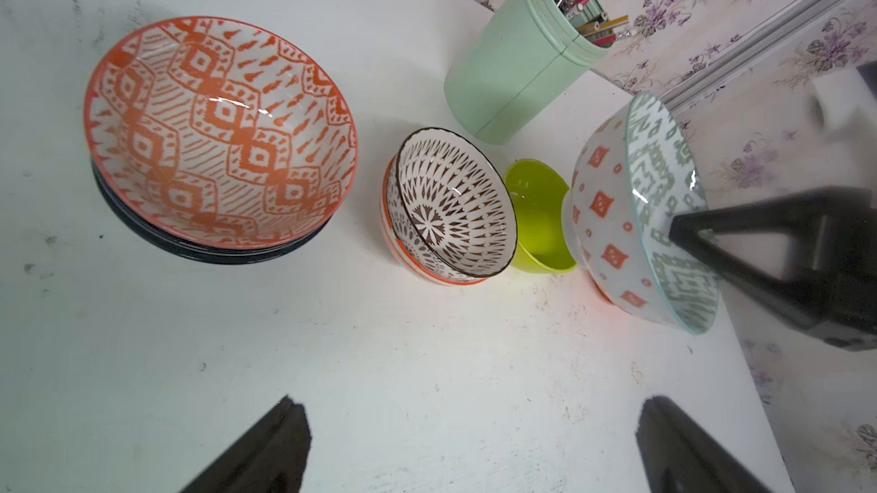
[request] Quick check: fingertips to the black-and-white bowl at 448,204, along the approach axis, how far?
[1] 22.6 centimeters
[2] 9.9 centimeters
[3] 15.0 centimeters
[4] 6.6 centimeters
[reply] 1
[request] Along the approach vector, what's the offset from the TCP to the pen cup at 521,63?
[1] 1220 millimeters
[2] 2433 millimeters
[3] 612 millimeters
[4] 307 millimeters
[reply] 4
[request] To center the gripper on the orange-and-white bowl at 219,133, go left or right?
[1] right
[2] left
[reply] 2
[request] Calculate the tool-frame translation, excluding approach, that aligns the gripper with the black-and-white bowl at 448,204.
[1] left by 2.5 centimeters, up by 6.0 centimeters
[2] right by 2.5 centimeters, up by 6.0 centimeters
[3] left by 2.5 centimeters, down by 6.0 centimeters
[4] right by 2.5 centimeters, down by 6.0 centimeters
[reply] 3
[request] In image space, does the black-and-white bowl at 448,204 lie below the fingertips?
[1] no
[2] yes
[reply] 1
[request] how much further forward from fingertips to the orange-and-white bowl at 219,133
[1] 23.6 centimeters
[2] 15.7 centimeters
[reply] 2
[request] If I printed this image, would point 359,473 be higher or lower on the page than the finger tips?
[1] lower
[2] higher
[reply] 1
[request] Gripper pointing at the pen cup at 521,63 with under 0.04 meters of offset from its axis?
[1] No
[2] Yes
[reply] 1
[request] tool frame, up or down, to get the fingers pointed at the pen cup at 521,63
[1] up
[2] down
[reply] 1
